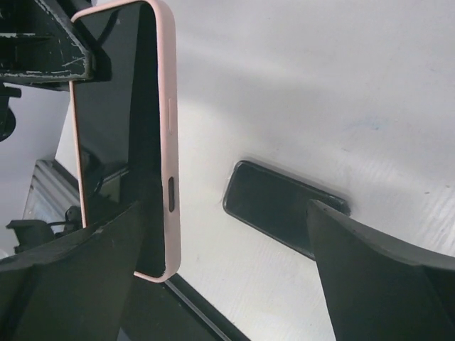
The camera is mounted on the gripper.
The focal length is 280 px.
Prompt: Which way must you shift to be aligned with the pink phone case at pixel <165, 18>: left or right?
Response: I'd say left.

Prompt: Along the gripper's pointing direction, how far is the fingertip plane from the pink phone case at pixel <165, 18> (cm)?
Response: 5.5 cm in the pointing direction.

